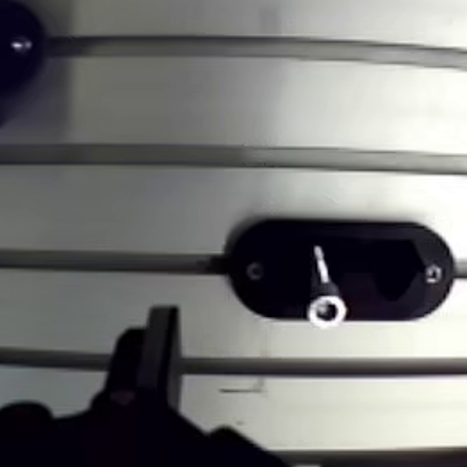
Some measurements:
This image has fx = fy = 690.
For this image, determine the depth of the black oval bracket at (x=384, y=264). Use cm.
29.6 cm
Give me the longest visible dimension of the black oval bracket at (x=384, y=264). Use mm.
104 mm
